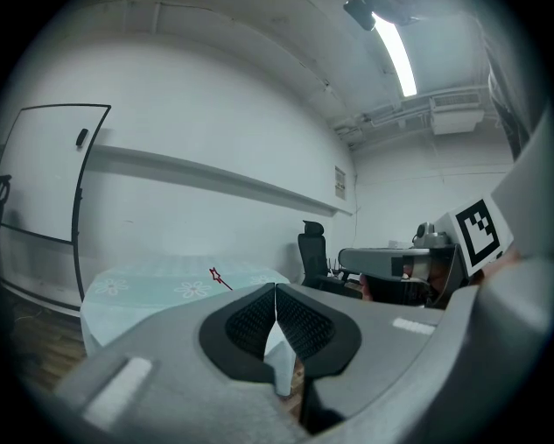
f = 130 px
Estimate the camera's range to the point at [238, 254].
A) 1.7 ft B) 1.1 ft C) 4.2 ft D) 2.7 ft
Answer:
C)
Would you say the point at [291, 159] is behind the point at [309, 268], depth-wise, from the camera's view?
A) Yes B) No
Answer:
A)
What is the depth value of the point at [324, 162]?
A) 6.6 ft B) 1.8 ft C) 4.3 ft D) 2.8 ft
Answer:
A)
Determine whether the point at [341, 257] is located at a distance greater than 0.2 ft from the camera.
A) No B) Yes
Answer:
B)
